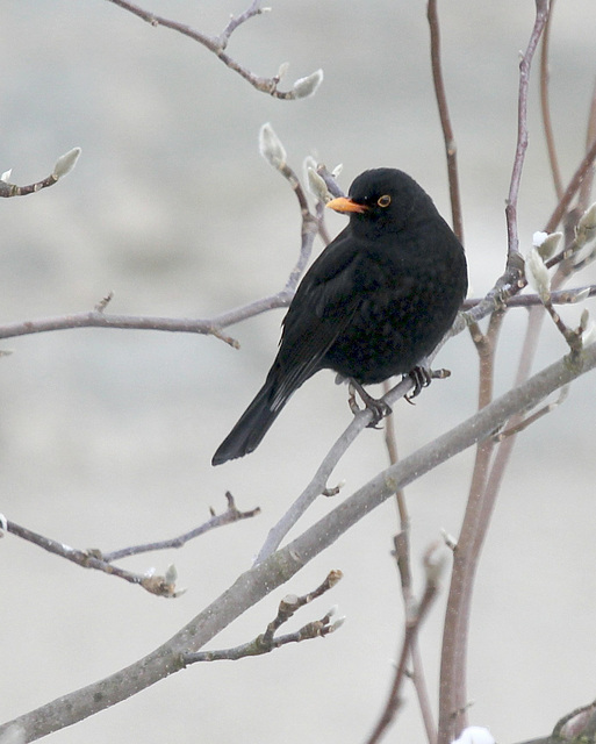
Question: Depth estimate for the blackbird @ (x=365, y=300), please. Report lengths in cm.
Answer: 95.9 centimetres

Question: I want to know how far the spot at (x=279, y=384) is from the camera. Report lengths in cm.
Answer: 98.0 centimetres

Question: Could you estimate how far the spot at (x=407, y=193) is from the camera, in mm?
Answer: 976 millimetres

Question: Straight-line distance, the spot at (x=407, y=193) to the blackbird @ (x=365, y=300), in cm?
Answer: 7.5 centimetres

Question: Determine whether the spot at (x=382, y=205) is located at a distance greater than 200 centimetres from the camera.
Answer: no

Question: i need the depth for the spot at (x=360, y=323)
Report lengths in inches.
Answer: 37.7 inches

